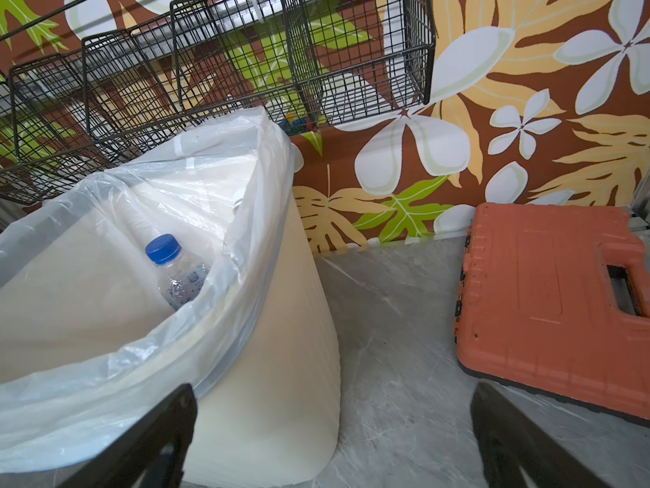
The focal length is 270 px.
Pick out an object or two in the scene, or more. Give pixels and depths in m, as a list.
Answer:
- orange-red tool case [553, 312]: 0.305 m
- bin [279, 338]: 0.189 m

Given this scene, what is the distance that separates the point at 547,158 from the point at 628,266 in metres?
0.182

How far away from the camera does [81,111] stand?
1.462 ft

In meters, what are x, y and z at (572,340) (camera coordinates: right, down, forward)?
(0.258, 0.094, 0.280)

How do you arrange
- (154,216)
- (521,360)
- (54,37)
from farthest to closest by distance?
(54,37), (154,216), (521,360)

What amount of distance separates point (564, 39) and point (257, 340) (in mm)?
481

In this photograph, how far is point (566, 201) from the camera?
475mm

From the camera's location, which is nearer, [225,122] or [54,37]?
[225,122]

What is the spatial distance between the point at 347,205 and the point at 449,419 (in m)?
0.344

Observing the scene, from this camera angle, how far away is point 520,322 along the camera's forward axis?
0.307m

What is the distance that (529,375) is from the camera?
0.919ft

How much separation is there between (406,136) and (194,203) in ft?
1.054

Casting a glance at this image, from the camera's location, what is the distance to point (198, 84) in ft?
1.335

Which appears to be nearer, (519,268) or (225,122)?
(225,122)

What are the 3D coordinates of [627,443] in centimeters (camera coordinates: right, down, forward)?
(29.1, 17.9, 25.7)

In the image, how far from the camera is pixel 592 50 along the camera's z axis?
34.0 cm

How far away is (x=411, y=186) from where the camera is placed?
48.2cm

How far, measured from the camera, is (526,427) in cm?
7.0
